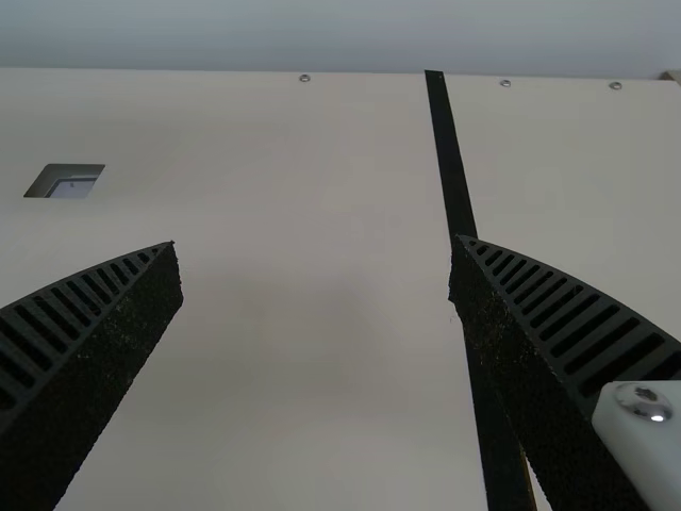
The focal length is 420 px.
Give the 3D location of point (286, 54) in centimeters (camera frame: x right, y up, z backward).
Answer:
(-7.6, 28.0, -58.2)

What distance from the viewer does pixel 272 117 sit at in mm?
487

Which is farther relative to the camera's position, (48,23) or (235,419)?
(48,23)

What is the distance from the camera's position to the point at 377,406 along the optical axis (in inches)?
11.06

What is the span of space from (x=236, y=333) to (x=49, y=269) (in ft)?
0.583

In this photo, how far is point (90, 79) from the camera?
542 mm

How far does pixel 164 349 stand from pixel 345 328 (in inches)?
5.28

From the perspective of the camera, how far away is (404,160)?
1.439 ft

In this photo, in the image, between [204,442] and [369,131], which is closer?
[204,442]

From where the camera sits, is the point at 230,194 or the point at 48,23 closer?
the point at 230,194

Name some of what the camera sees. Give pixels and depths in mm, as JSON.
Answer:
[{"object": "black strip", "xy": [451, 160], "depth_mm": 440}]

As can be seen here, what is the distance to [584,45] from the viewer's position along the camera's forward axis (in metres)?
0.555

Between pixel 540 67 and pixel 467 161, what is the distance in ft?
0.853

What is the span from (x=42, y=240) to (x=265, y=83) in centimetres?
31.4

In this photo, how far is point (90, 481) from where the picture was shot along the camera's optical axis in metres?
0.253

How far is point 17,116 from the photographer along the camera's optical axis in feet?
1.598

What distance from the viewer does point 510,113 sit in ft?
1.616

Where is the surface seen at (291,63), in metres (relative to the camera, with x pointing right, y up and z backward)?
(-0.071, 0.272, -0.590)
